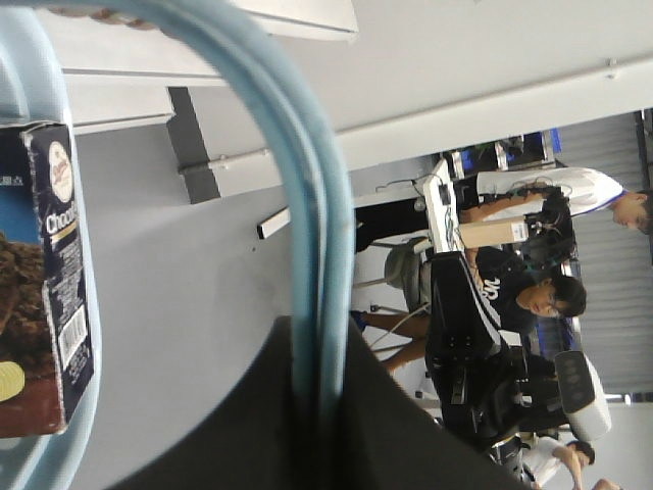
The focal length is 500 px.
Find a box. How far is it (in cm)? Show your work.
Location: (46, 351)
Edge pixels: (46, 123), (46, 433)
Size in the image = 433 − 123 = 310 px
Real size ≈ 13.4 cm
Distance from the camera = focal length × real size / size in the image = 500 × 13.4 / 310 = 21.6 cm
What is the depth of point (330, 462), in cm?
9.5
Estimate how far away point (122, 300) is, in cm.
133.5
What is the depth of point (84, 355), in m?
0.25
